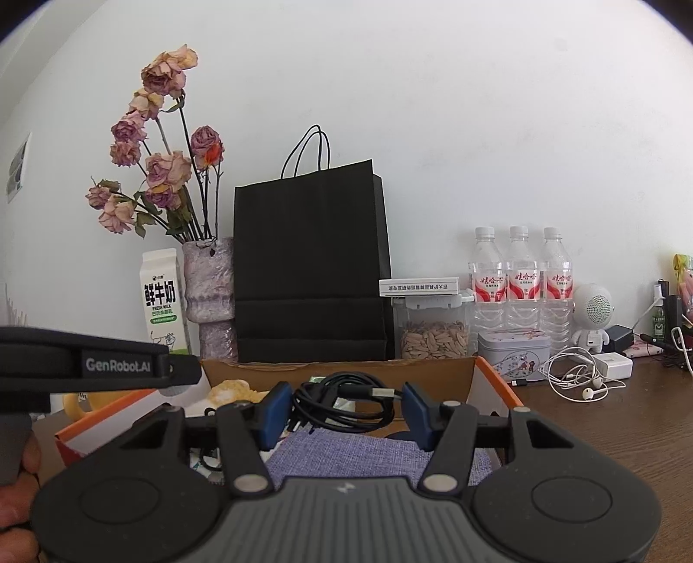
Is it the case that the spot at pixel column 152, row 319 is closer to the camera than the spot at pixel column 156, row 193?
No.
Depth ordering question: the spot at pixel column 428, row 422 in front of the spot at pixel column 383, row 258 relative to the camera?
Yes.
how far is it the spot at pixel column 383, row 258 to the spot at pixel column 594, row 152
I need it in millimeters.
485
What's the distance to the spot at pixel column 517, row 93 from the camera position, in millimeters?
448
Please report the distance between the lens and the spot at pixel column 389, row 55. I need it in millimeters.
495
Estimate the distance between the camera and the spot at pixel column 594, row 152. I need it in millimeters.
426
